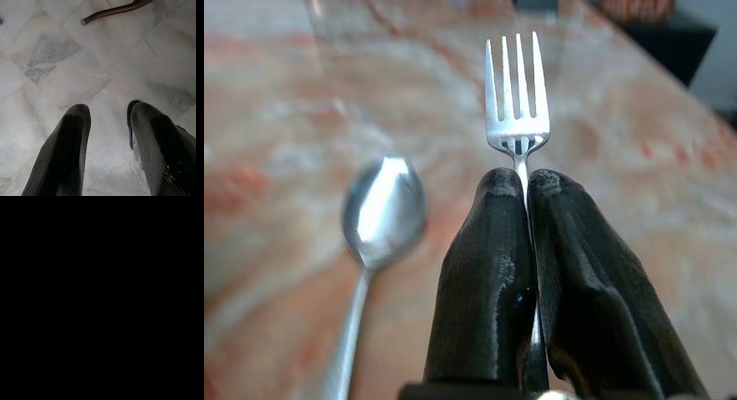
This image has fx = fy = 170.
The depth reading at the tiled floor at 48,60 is 68.8 cm.
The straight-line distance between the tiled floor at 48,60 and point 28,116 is 24.5 cm.
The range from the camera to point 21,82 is 70.1 cm.
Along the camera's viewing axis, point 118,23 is 65.4 cm out.
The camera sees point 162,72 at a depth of 63.4 cm.
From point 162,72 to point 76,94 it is 34.7 cm.
